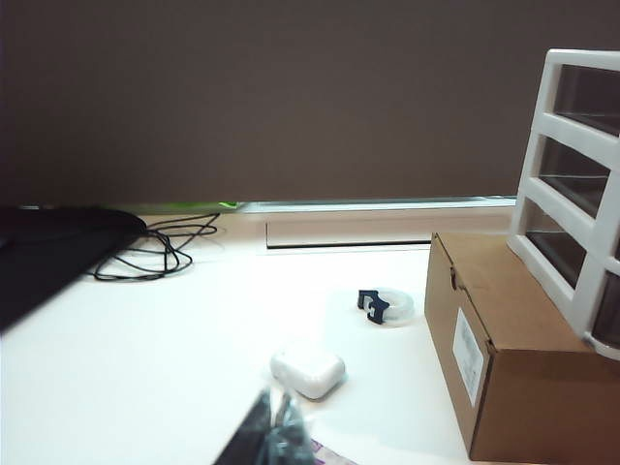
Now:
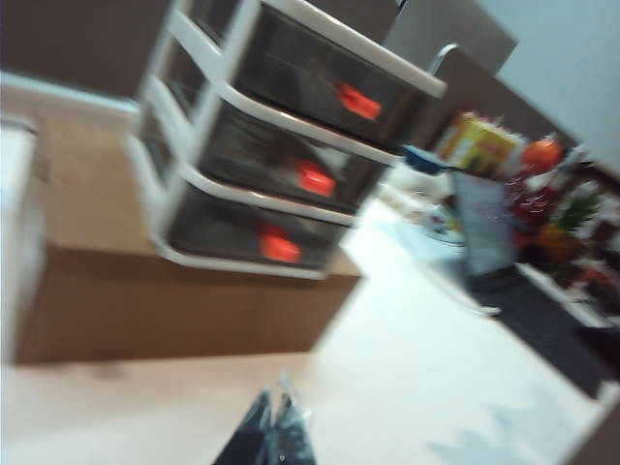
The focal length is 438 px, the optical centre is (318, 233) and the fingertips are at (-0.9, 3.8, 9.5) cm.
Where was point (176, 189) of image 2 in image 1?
[599, 281]
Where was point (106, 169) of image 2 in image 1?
[505, 270]
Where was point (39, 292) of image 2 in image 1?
[482, 392]
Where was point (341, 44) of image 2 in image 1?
out of view
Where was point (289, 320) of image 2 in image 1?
out of view
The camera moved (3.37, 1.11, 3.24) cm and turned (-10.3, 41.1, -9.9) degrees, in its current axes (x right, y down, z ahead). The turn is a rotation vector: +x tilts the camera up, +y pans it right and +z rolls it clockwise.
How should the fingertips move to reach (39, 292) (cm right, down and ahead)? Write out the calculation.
Same point in image 1: (482, 392)
Lens distortion: small
Corrected for the turn = (482, 392) rotated by (10.3, -41.1, 9.9) degrees = (131, 304)
Shift in x = 131 - 39 = 92 px
Pixels from centre = 131 - 318 = -187 px
Depth = (focal length * move right - pixels from centre * move ahead) / shift = (438 * 3.37 - (-187) * 3.24) / 92 = (1476.06 - (-605.88)) / 92 = 2081.94 / 92 = 22.6 cm
Right of the camera ~ -14.2 cm
Down from the camera ~ 3.0 cm
From the fingertips = (right, down, depth) - fingertips = (-14.2, 3.0, 22.6) - (-0.9, 3.8, 9.5) = (-13.3, -0.8, 13.1) cm
Would closing now pinch that exact spot? no
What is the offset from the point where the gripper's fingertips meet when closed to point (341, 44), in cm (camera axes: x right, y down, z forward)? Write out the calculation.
Same point in image 1: out of view, so can't triangulate
Estimated depth ~ 22.8 cm
Right of the camera = (x - centre x) * depth / focal length = (341 - 318) * 22.8 / 438 = 1.2 cm
Down from the camera = (y - centre y) * depth / focal length = (44 - 233) * 22.8 / 438 = -9.8 cm
From the fingertips = (right, down, depth) - fingertips = (1.2, -9.8, 22.8) - (-0.9, 3.8, 9.5) = (2.1, -13.6, 13.3) cm
Would closing now pinch that exact spot? no
